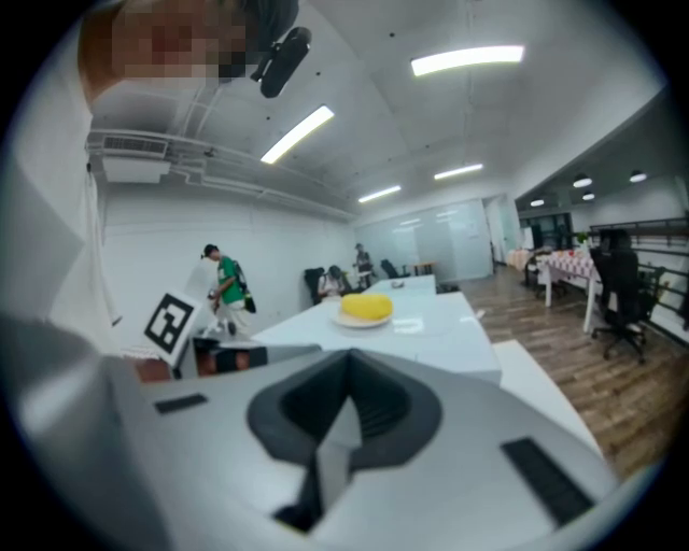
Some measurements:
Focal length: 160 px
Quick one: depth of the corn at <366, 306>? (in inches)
roughly 12.0 in

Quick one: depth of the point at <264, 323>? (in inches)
roughly 116.9 in

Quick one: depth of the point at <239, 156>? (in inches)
roughly 91.0 in

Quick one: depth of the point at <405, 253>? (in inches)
roughly 203.2 in

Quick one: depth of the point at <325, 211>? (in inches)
roughly 189.4 in

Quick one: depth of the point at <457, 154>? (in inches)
roughly 138.9 in

